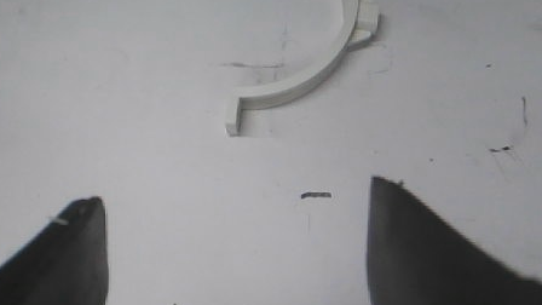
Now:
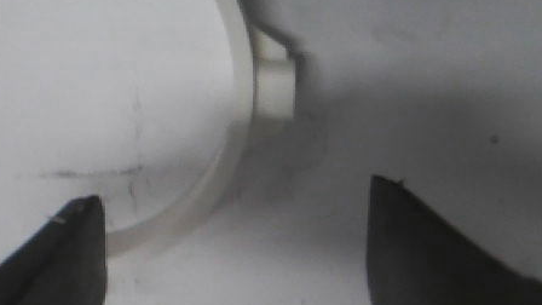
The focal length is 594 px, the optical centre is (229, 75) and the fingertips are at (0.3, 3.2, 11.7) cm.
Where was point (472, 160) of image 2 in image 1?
[476, 76]
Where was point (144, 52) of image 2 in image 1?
[292, 7]
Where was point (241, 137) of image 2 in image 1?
[345, 42]
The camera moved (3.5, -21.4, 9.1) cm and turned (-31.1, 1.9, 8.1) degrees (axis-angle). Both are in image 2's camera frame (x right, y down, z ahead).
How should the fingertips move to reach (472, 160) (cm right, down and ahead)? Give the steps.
In image 1: (476, 76)
Lens distortion: small
Corrected for the turn = (476, 76) rotated by (31.1, -1.9, -8.1) degrees = (467, -322)
Disparity in y = -322 - 160 = -482 px
Pixels from centre = -322 - 75 = -397 px
Depth = (focal length * move down - pixels from centre * move ahead) / disparity = (594 * (-21.4) - (-397) * 9.1) / (-482) = (-12711.6 - (-3612.7)) / (-482) = -9098.9 / (-482) = 18.9 cm
Right of the camera = (x - centre x) * depth / focal length = (472 - 229) * 18.9 / 594 = 7.7 cm
Down from the camera = (y - centre y) * depth / focal length = (160 - 75) * 18.9 / 594 = 2.7 cm
Offset = (right, down, depth) - fingertips = (7.7, 2.7, 18.9) - (0.3, 3.2, 11.7) = (7.4, -0.5, 7.2) cm
Between the fingers? no
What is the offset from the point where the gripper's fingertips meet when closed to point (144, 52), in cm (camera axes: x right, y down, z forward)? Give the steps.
In image 1: (292, 7)
Lens distortion: small
Corrected for the turn = (292, 7) rotated by (31.1, -1.9, -8.1) degrees = (245, -391)
Disparity in y = -391 - 52 = -443 px
Pixels from centre = -391 - 75 = -466 px
Depth = (focal length * move down - pixels from centre * move ahead) / disparity = (594 * (-21.4) - (-466) * 9.1) / (-443) = (-12711.6 - (-4240.6)) / (-443) = -8471 / (-443) = 19.1 cm
Right of the camera = (x - centre x) * depth / focal length = (144 - 229) * 19.1 / 594 = -2.7 cm
Down from the camera = (y - centre y) * depth / focal length = (52 - 75) * 19.1 / 594 = -0.7 cm
Offset = (right, down, depth) - fingertips = (-2.7, -0.7, 19.1) - (0.3, 3.2, 11.7) = (-3.0, -3.9, 7.4) cm
Between the fingers? no
